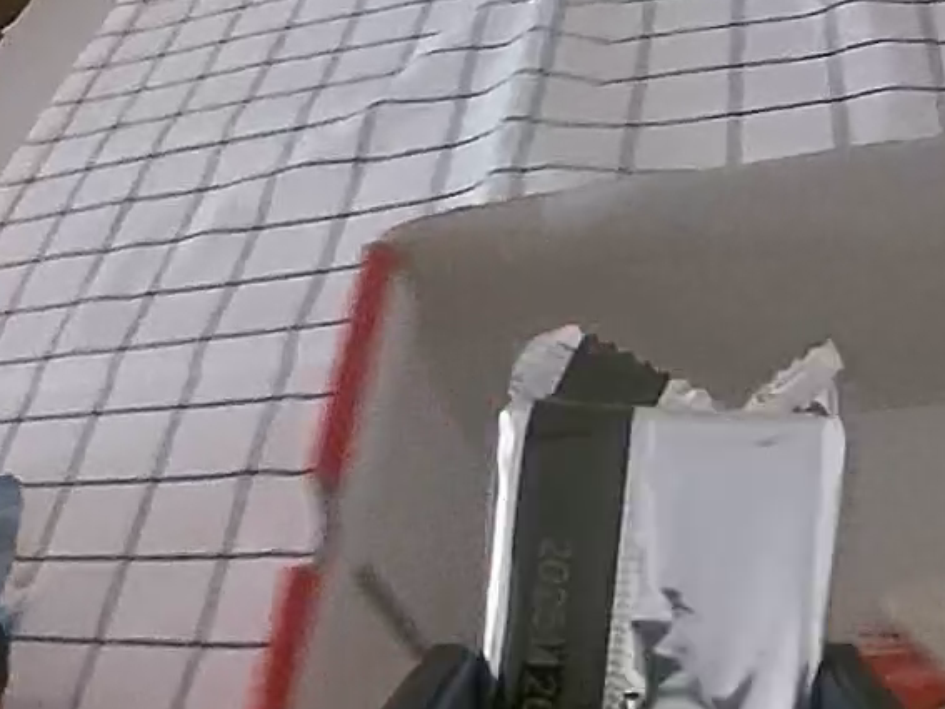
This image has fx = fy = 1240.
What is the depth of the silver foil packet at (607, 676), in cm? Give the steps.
Real span ≈ 3.2 cm
Opposite edges: (492, 664), (809, 697)
Apparent span = √((809 − 492)² + (697 − 664)²) = 319 px
Distance = focal length × real span / apparent span = 1240 × 3.2 / 319 = 12.4 cm
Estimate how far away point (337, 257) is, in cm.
54.3
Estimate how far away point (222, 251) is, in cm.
56.8
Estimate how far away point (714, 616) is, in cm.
12.1
